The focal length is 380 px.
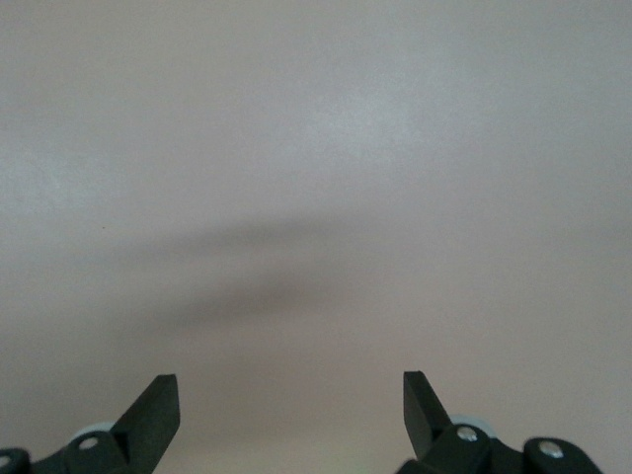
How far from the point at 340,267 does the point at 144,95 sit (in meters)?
0.36

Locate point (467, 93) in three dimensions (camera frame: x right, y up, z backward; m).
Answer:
(0.200, 0.195, -0.509)

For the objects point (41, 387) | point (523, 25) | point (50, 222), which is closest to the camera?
point (523, 25)

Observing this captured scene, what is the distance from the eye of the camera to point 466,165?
0.53 meters

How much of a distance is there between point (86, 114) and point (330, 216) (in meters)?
0.36

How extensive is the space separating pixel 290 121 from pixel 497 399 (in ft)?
1.70

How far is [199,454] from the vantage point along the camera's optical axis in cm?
60.4

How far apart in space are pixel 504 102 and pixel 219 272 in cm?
45.8

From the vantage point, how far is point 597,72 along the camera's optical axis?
0.50m

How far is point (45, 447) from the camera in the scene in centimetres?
59.9

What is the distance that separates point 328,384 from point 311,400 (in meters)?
0.04

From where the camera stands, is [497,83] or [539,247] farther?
[539,247]

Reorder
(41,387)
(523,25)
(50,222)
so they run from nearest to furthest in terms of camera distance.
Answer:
(523,25) < (50,222) < (41,387)

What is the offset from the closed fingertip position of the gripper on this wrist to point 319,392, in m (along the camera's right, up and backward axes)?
(0.012, -0.176, -0.420)

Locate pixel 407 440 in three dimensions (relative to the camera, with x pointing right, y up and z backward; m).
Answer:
(0.140, -0.318, -0.597)

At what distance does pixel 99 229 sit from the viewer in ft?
1.78

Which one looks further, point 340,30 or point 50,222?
point 50,222

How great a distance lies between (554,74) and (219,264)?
52.5 centimetres

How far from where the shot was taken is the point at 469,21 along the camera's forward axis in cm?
49.3

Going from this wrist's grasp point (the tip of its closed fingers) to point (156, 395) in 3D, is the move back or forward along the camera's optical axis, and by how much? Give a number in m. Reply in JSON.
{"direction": "back", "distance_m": 0.032}

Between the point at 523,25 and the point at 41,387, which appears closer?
the point at 523,25

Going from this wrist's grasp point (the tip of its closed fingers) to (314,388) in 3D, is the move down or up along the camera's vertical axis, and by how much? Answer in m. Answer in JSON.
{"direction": "down", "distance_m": 0.170}

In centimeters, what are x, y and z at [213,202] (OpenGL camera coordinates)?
(-14.7, 5.0, -53.6)

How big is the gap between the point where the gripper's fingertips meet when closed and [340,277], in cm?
39.2

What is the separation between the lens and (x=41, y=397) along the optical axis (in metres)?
0.59

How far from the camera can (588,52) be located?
49.9 cm

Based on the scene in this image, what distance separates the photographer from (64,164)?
527 mm
